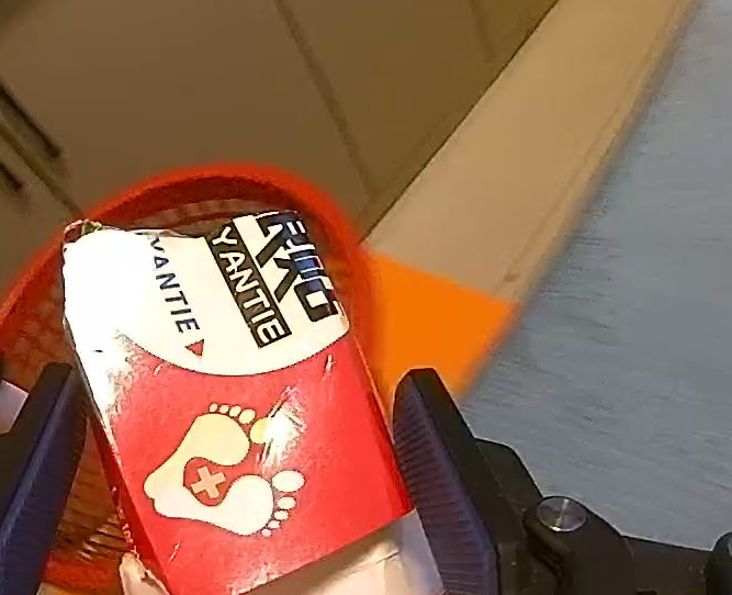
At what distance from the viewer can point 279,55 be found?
86.3cm

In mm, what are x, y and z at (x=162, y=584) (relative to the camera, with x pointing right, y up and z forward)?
(-29, -46, 95)

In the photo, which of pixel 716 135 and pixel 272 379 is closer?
pixel 272 379

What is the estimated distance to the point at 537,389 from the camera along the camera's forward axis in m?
0.212

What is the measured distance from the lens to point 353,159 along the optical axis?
1.076 m

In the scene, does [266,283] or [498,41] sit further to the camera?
[498,41]

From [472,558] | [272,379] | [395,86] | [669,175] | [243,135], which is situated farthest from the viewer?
[395,86]

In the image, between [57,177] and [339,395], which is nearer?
[339,395]

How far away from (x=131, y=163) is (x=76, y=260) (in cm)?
71.3

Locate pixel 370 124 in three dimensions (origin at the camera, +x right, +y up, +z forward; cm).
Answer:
(1.1, 27.9, 107.0)

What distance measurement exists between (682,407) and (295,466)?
0.468ft

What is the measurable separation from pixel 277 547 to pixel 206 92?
784mm

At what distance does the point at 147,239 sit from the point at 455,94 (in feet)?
3.903

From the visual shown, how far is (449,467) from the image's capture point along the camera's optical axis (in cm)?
9.5

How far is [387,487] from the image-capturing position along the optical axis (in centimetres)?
10.6

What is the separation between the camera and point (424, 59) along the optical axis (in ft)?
3.635

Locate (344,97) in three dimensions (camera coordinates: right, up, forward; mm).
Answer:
(-29, 304, 996)

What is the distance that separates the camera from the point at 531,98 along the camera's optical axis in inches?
50.41

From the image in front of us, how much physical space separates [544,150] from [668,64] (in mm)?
975

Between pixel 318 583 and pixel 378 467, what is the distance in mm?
23

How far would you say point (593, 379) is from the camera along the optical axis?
0.683 feet

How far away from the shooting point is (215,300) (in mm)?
113

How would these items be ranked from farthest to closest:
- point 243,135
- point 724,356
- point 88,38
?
1. point 243,135
2. point 88,38
3. point 724,356
